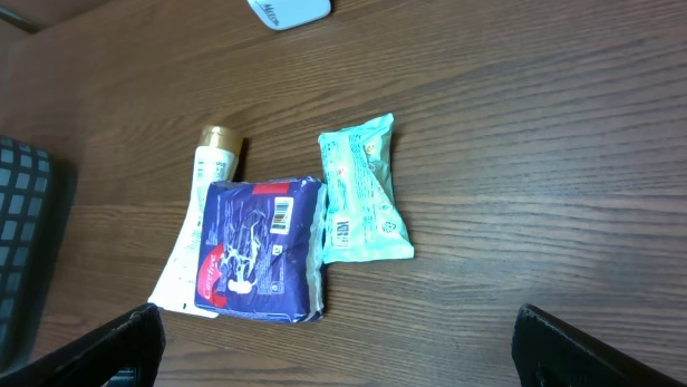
> I want the one farther from the camera, the small barcode located at [280, 215] or the white squeeze tube located at [210, 165].
white squeeze tube
> how far behind the spot at pixel [583, 160], depth-wise, is the spot at pixel [345, 131] in centimetres?
5.7
> I need to know: is the crinkled mint-green foil packet located at [363, 193] over 45 cm from the camera? Reply YES or NO.
NO.
> Looking at this photo, what's the depth of the spot at pixel [592, 328] in centimetres?
25.9
> How far does the camera sit from the glossy purple-blue soft pack located at [261, 249] in centimetres?
31.9
> Guess how far the spot at pixel [187, 138] is from the lens. (in centimetres)
47.9
